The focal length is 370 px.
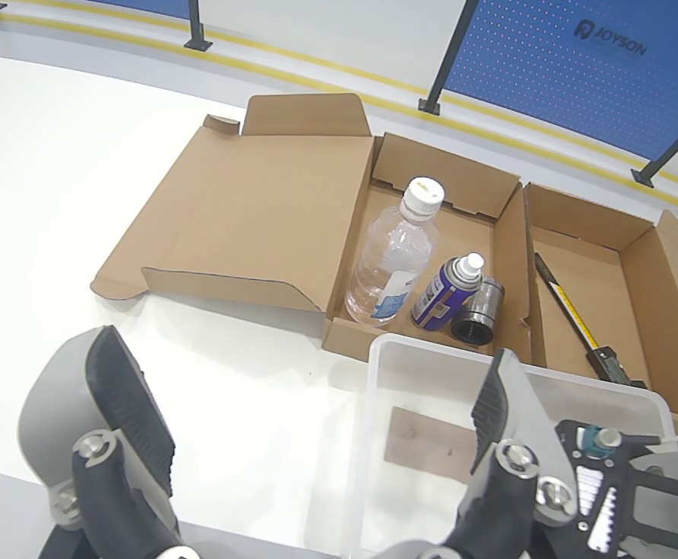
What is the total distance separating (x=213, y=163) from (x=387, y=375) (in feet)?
1.266

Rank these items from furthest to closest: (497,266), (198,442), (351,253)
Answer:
1. (497,266)
2. (351,253)
3. (198,442)

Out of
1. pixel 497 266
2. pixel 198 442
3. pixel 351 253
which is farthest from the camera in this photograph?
pixel 497 266

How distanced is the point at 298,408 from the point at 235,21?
8.592ft

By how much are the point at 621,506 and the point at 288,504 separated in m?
0.252

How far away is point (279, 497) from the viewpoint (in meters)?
0.311

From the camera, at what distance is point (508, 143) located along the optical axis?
7.829 ft

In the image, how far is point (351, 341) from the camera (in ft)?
1.253

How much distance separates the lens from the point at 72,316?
0.371 m

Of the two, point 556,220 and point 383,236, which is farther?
point 556,220

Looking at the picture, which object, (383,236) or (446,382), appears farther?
(446,382)

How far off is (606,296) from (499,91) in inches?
85.83

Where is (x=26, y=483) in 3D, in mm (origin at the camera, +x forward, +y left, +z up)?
(272, 279, -179)

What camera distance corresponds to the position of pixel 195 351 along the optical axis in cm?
37.6

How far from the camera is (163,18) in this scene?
2.336 meters

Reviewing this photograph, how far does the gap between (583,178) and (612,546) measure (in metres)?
2.640

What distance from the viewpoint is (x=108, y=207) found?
0.466m

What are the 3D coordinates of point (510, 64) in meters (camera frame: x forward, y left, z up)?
(2.210, -0.948, 1.189)

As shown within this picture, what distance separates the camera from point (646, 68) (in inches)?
81.02

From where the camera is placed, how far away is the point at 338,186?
0.481m

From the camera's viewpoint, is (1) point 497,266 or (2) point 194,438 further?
(1) point 497,266

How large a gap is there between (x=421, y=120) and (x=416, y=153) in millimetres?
1990

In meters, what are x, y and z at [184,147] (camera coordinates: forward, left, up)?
(0.556, 0.232, 0.198)
